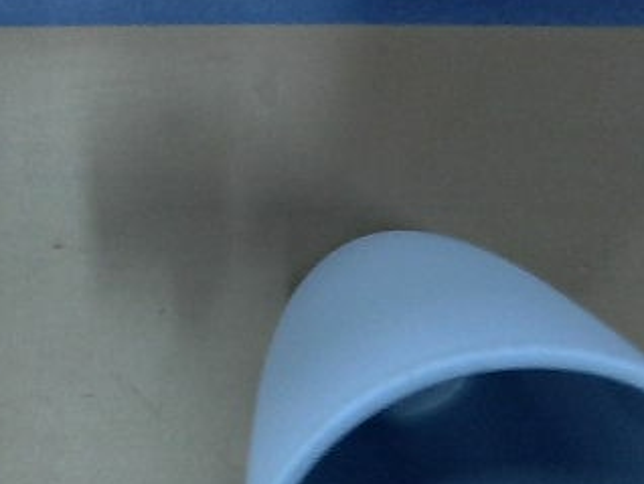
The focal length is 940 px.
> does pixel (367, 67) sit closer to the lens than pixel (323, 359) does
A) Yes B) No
B
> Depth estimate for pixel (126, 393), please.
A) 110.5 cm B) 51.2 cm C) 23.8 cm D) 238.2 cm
C
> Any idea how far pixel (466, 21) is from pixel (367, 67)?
2.5 cm
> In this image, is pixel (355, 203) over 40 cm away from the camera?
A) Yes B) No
B
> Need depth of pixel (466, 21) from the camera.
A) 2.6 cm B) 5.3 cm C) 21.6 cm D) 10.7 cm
C
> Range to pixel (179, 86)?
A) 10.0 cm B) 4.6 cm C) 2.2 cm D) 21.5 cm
D
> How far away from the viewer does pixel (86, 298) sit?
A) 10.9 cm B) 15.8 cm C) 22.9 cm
C
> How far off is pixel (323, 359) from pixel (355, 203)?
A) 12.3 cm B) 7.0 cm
B
